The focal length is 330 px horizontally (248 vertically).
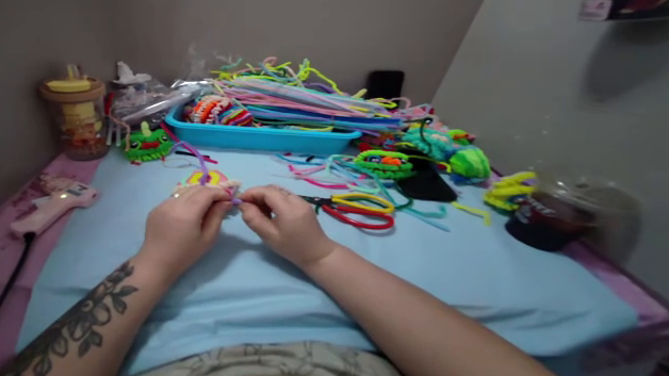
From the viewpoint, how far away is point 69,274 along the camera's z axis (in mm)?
338

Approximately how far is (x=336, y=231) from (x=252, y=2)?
0.61m

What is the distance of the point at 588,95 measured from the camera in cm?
55.3

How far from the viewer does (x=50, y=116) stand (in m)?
0.41

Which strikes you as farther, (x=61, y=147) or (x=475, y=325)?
(x=61, y=147)

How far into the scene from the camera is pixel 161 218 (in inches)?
13.16

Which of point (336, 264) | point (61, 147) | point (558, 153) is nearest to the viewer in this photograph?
point (336, 264)

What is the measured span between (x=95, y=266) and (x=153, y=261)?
0.321 ft

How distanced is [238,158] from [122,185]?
8.20 inches

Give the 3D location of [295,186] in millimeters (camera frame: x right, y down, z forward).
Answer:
(-62, -2, 567)

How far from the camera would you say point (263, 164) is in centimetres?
59.1

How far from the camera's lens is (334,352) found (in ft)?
1.19

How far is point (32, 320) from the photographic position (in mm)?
303

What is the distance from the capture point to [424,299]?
15.34 inches

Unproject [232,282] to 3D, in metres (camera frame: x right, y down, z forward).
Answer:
(-0.110, 0.132, 0.384)

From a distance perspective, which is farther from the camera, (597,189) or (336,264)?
(597,189)

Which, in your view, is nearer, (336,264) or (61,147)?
(336,264)

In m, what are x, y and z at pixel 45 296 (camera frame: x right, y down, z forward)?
(-0.286, 0.151, 0.319)

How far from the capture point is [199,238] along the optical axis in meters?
0.34

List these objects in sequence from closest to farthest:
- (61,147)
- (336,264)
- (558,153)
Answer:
1. (336,264)
2. (61,147)
3. (558,153)

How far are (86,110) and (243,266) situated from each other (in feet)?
1.22

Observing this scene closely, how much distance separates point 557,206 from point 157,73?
2.485 ft

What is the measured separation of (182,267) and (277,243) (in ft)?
0.33
